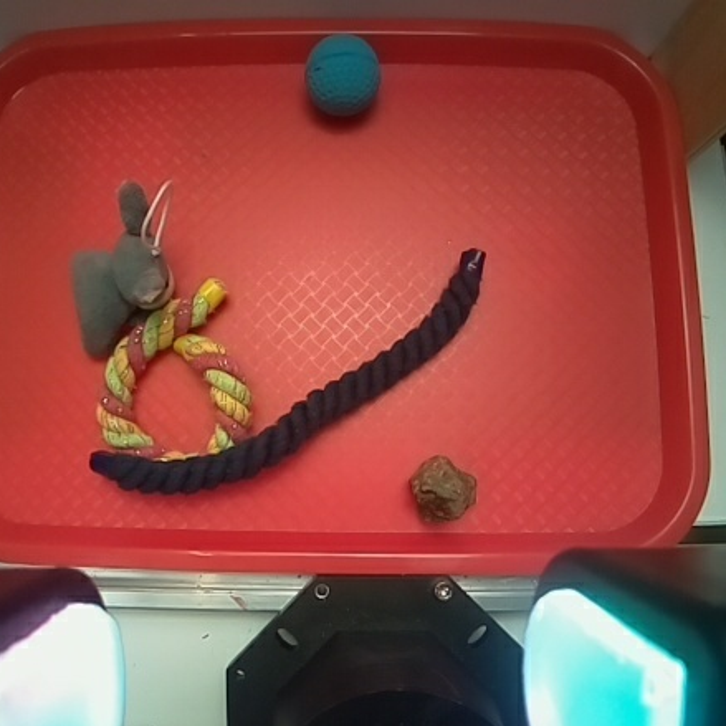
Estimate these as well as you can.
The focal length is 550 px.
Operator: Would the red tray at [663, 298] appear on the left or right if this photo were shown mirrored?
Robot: left
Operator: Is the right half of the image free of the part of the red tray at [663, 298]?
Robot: no
